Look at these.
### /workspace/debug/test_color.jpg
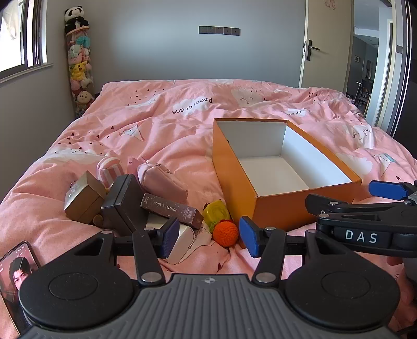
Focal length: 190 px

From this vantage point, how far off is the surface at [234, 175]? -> 32.8cm.
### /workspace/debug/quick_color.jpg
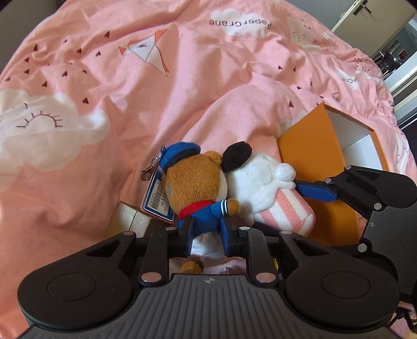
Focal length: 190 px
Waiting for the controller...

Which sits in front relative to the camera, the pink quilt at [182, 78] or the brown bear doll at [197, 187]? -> The brown bear doll.
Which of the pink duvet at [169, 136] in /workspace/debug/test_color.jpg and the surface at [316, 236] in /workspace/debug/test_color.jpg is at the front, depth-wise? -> The surface at [316, 236] in /workspace/debug/test_color.jpg.
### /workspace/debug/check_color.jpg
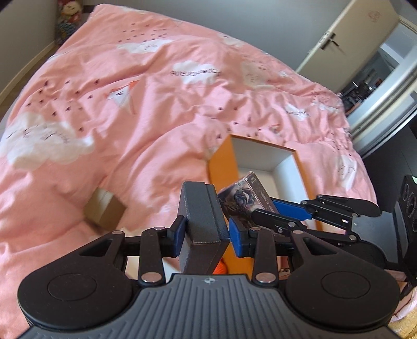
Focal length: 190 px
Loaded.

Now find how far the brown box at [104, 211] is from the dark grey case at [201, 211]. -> 21.7cm.
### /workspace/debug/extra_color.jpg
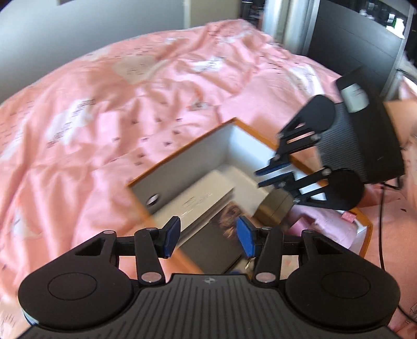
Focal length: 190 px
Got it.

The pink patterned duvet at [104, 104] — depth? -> 39.7cm.
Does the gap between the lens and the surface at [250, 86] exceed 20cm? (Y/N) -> Y.
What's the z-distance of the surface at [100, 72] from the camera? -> 45.7cm.
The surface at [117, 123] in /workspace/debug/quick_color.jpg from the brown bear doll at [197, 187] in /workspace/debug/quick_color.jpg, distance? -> 15.0cm.
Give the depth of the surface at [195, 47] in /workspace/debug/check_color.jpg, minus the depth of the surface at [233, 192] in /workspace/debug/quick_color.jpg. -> 42.5cm.
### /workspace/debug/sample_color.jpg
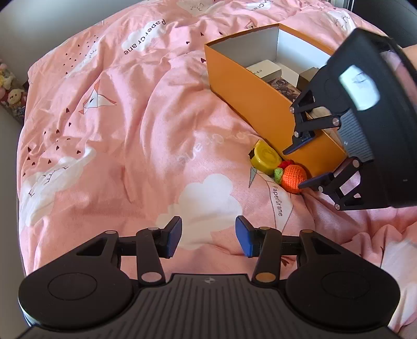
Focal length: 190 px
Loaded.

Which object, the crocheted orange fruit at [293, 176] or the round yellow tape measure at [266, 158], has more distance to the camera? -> The round yellow tape measure.
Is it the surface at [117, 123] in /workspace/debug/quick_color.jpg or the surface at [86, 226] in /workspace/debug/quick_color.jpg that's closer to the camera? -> The surface at [86, 226] in /workspace/debug/quick_color.jpg.
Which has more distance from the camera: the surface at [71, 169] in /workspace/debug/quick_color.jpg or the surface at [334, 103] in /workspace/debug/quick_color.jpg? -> The surface at [334, 103] in /workspace/debug/quick_color.jpg.
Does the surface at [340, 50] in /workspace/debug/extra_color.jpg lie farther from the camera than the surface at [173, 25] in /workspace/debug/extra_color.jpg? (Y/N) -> N.
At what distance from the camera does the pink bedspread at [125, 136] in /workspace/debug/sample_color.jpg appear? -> 34.7cm.
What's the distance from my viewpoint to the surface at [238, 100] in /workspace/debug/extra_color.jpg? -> 39.7cm.
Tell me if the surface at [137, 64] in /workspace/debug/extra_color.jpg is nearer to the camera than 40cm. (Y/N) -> N.
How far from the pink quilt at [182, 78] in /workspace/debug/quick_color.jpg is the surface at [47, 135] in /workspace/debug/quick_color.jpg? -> 21.5cm.
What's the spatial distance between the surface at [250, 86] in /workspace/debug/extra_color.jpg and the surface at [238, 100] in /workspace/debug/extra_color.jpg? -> 5.1cm.
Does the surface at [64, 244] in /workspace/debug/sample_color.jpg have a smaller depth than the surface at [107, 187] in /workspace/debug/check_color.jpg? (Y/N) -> Y.
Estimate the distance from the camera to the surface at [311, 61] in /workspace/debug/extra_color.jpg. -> 54.0cm.
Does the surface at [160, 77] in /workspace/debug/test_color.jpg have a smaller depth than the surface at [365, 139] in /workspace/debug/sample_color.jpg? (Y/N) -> N.
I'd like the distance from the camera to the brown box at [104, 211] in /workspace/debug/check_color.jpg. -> 28.5cm.
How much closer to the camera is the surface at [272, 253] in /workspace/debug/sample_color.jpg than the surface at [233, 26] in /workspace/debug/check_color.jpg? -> 139.1cm.
